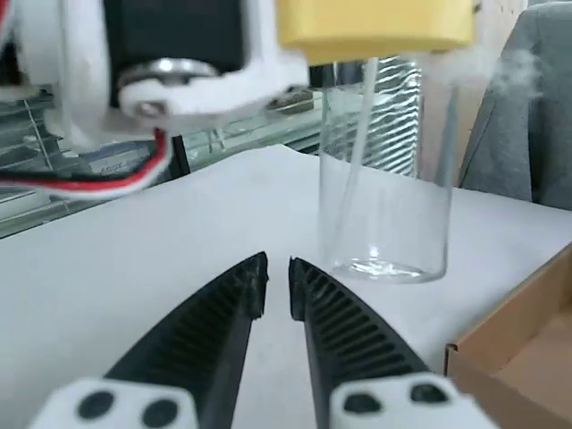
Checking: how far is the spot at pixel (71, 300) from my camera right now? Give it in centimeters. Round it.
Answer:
37cm.
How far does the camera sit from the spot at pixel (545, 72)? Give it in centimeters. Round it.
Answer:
42cm.
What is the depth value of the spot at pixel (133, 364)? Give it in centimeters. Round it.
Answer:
9cm.
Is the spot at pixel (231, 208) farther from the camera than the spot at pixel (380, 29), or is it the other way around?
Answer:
The spot at pixel (231, 208).
